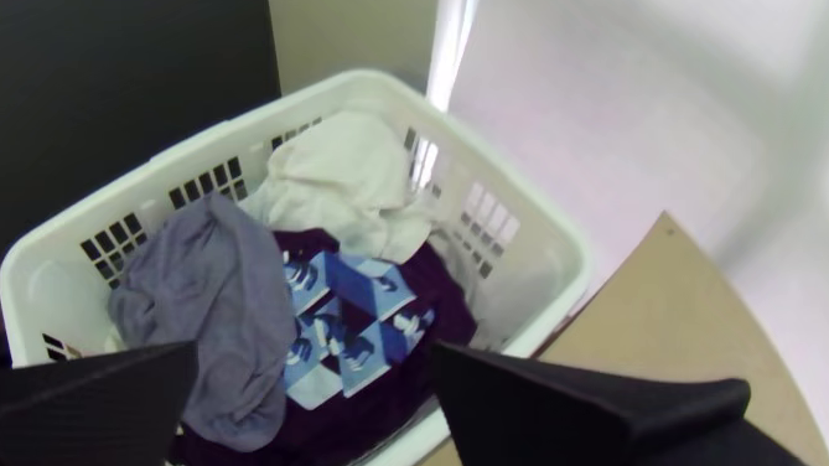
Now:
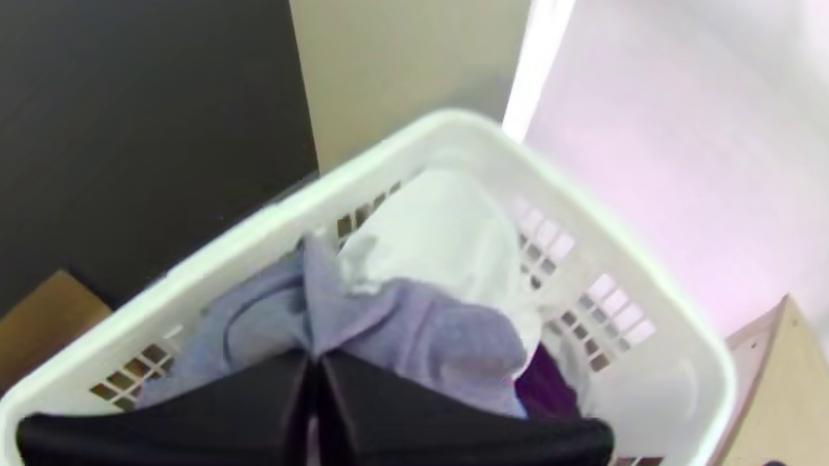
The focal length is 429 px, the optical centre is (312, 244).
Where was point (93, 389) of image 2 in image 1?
[80, 241]
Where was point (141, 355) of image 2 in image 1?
[120, 216]
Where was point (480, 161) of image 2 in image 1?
[384, 106]
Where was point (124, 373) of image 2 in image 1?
[105, 230]
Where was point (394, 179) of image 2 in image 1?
[316, 115]
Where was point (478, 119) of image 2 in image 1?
[385, 76]
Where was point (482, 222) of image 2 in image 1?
[380, 146]
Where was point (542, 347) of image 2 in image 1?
[428, 246]
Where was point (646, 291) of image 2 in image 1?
[505, 189]
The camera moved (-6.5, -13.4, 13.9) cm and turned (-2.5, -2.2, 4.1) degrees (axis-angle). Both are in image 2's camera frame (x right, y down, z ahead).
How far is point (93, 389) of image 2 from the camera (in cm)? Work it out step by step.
In image 1: (80, 241)
Lens distortion: too large to triangulate
Estimated depth ≈ 33.2 cm
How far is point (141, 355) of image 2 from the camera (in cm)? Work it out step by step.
In image 1: (120, 216)
Lens distortion: too large to triangulate
Estimated depth ≈ 34.3 cm
